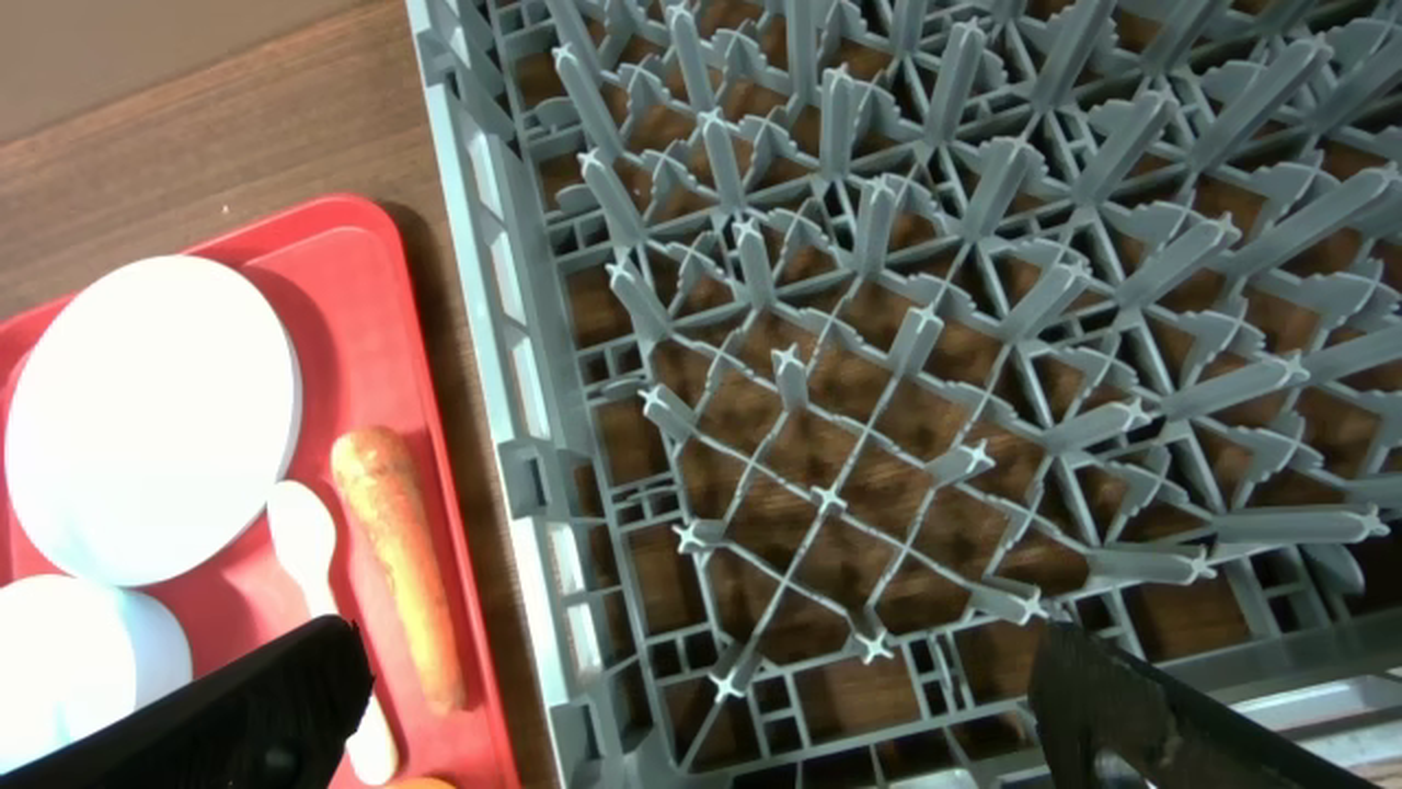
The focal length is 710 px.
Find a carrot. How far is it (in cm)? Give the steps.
Location: (373, 463)
Edge pixels: (360, 430), (453, 709)
Size in the image = sqrt((453 - 360)^2 + (709 - 430)^2) = 294 px
True size: about 14.0 cm
Distance from the camera = focal length * true size / size in the image = 710 * 14.0 / 294 = 33.8 cm
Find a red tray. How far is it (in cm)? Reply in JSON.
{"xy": [318, 255], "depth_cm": 41.1}
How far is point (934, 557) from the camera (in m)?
0.319
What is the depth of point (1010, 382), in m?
0.326
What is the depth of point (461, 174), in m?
0.290
